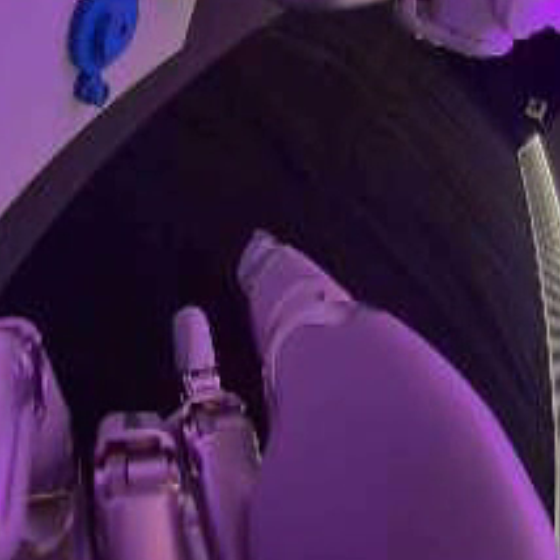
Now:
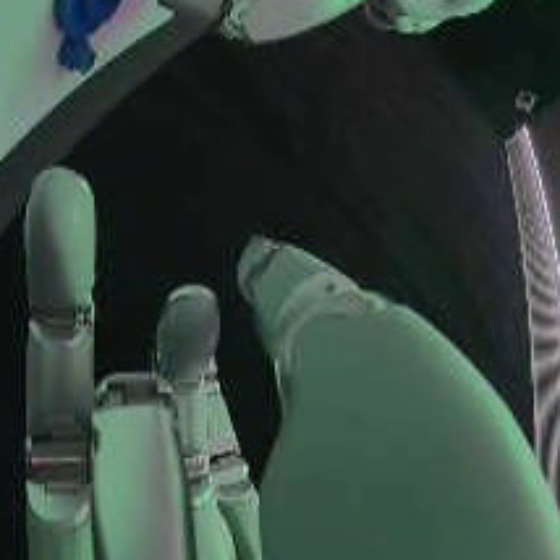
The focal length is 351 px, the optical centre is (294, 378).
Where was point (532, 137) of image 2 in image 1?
[544, 145]
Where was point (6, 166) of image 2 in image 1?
[26, 197]
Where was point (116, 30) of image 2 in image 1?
[130, 62]
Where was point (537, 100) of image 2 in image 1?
[548, 107]
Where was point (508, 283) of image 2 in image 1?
[525, 294]
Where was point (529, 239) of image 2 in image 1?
[545, 249]
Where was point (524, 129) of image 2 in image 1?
[536, 137]
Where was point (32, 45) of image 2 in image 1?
[48, 81]
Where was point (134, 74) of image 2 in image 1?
[149, 103]
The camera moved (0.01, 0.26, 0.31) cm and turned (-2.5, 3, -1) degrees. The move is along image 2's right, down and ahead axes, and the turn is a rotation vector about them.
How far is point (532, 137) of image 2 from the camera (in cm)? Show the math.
Match in image 1: (544, 145)
Lens distortion: too large to triangulate
Estimated depth ≈ 226.8 cm
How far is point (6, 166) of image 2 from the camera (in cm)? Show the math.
Match in image 1: (26, 197)
Lens distortion: too large to triangulate
Estimated depth ≈ 19.3 cm
